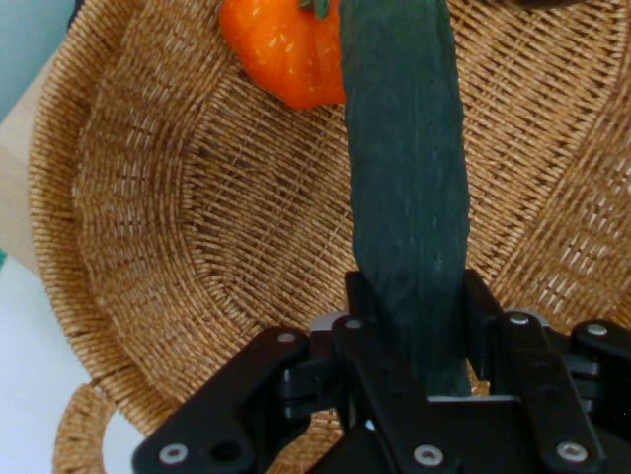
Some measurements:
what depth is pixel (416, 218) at 16.6 cm.
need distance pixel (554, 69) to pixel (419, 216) 16.6 cm.
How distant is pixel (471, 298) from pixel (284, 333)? 5.4 cm.
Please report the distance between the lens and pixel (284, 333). 14.9 cm.
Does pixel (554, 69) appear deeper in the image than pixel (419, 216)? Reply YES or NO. YES.
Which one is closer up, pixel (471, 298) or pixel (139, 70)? Pixel (471, 298).
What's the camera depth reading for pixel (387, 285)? 16.9 cm.
